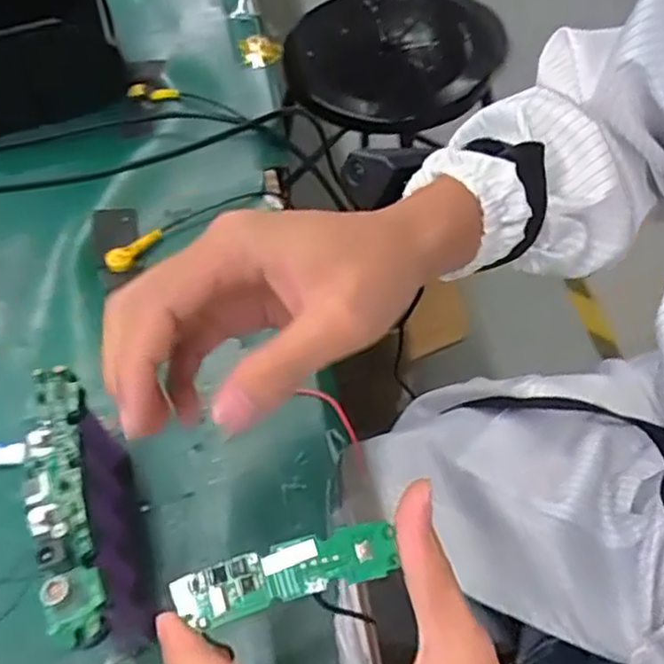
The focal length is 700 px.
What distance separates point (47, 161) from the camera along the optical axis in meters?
0.494

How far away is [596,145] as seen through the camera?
348mm

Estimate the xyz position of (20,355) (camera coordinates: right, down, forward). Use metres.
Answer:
(-0.187, 0.014, 0.419)

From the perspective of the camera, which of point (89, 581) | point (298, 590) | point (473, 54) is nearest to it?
point (298, 590)

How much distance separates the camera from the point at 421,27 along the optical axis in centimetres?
108.7

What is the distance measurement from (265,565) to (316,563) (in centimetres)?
1.8

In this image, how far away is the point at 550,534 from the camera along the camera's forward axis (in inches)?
17.60

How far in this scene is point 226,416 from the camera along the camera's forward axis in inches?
9.47

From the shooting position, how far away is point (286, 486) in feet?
1.218

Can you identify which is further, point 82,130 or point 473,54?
point 473,54

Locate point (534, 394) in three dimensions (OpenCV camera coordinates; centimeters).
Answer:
(15.5, 4.8, 53.5)

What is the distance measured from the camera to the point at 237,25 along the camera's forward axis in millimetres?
572

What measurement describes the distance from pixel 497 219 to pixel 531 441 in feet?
0.711

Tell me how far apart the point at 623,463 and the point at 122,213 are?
378 millimetres

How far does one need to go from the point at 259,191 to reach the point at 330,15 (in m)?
0.713

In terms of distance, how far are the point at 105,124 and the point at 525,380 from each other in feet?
1.225

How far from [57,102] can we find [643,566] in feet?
1.682

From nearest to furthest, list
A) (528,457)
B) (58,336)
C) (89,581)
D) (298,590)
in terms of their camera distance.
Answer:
1. (298,590)
2. (89,581)
3. (58,336)
4. (528,457)

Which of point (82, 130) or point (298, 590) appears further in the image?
point (82, 130)

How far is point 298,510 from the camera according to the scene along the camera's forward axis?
1.201 ft

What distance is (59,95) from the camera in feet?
1.683

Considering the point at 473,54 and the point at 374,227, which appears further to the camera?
the point at 473,54

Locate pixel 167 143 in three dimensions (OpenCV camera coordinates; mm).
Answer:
(-120, -138, 506)
